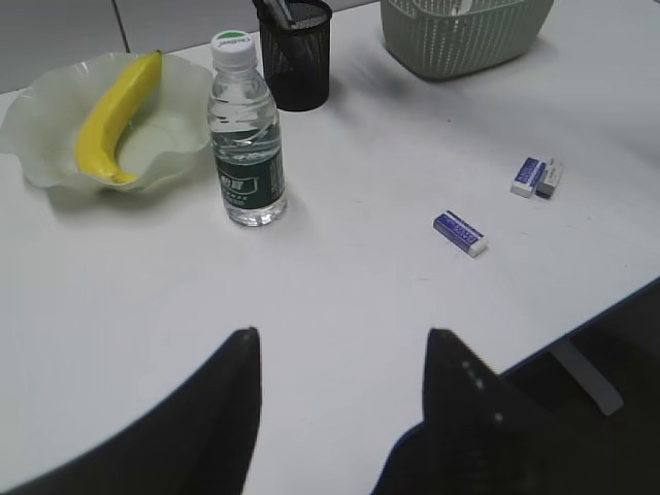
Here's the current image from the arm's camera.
[request] Sweeping your eyes across from the left edge, would the blue-and-white eraser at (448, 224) be seen before or after the midpoint?
[reply] After
[request] Would denying that the bottle at (243, 118) is to the right of the blue-and-white eraser be a mistake?
[reply] No
[request] Counting pixel rows from the top of the image, which of the bottle at (243, 118) or the blue-and-white eraser has the higher row index?
[reply] The blue-and-white eraser
[request] Suppose a hand presses on the camera-view left side of the bottle at (243, 118) and shoves it sideways; will the bottle at (243, 118) go away from the gripper or toward the gripper?
[reply] Toward the gripper
